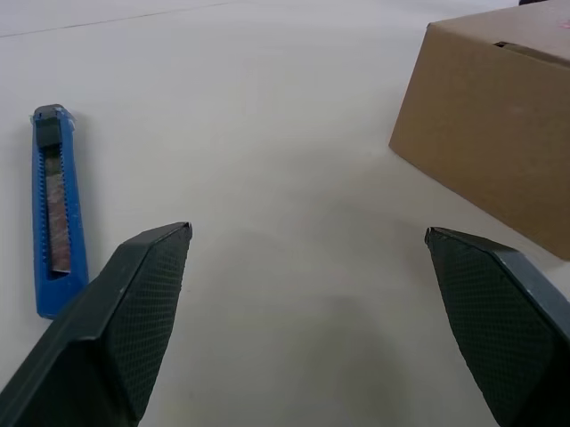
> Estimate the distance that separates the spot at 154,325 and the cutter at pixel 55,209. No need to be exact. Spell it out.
seven centimetres
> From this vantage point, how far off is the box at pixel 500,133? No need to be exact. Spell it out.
twelve centimetres
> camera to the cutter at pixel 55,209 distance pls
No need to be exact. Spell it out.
twelve centimetres
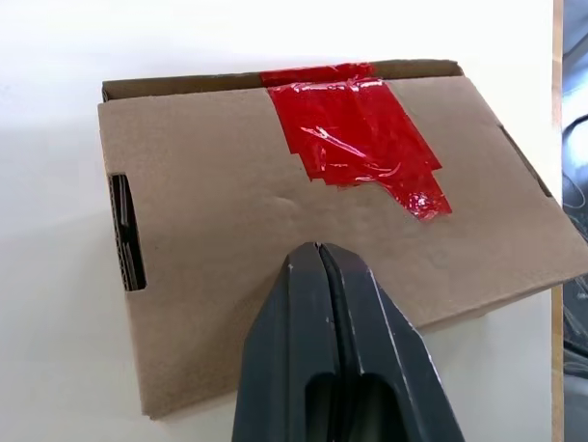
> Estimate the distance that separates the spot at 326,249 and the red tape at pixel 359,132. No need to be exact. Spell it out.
five centimetres
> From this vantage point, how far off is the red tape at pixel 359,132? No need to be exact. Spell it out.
twelve centimetres
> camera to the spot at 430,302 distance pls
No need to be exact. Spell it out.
ten centimetres
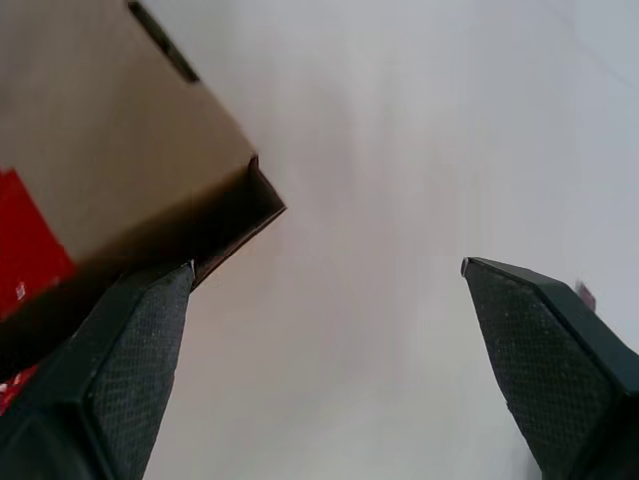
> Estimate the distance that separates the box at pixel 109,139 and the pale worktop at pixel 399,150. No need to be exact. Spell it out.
twelve centimetres
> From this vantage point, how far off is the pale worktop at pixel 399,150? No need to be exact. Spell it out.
seventeen centimetres
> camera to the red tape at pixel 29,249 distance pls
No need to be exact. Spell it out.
eight centimetres
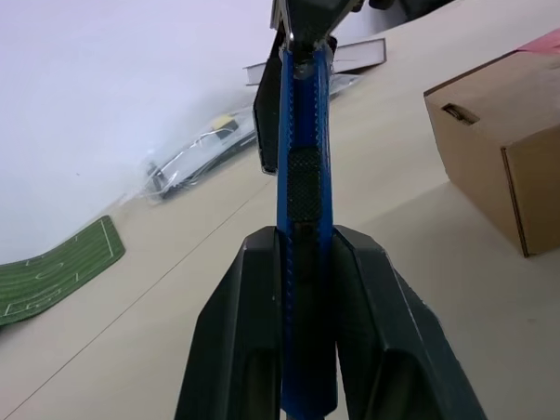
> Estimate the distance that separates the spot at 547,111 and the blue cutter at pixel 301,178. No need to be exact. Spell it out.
twelve centimetres
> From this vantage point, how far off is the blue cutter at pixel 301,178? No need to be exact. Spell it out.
nine centimetres
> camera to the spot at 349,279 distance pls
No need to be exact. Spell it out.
seven centimetres
